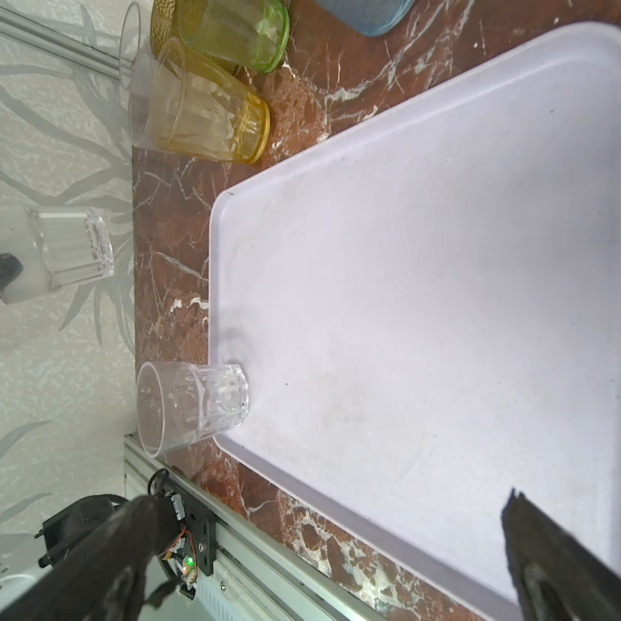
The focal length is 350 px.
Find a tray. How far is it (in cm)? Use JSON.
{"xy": [426, 262], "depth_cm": 22.0}
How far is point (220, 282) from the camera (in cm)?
41.7
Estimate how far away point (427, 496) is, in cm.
21.8
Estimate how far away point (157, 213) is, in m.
0.588
